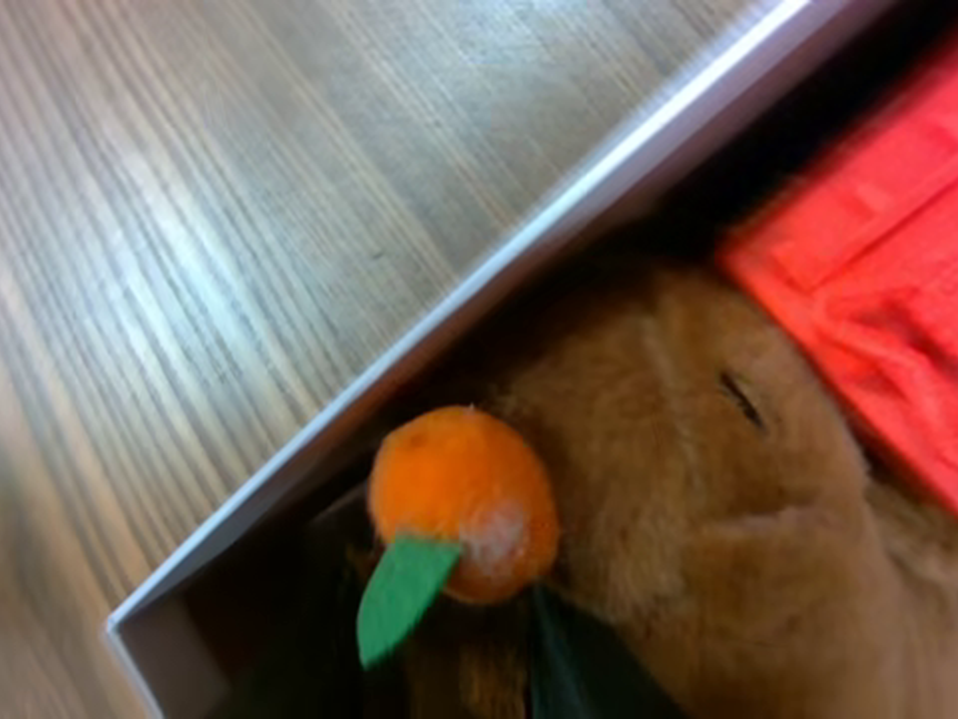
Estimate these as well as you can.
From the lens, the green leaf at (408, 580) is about 71 millimetres away.
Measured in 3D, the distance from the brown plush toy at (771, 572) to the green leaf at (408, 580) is 44 millimetres.
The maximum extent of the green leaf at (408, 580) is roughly 15 millimetres.
